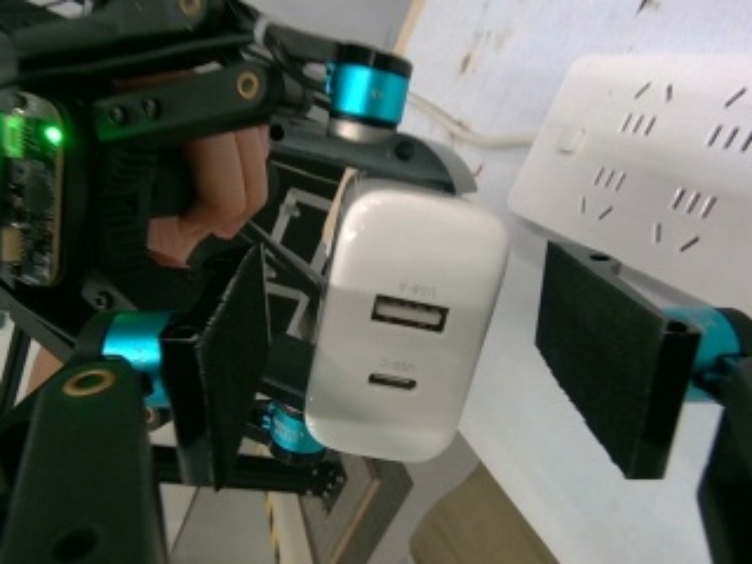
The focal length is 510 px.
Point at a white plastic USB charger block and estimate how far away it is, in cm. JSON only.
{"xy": [419, 252], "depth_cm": 8.0}
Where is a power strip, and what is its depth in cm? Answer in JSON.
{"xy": [689, 170], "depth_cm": 19.1}
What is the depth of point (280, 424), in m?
0.123
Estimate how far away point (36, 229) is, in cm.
13.0
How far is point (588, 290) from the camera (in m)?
0.089
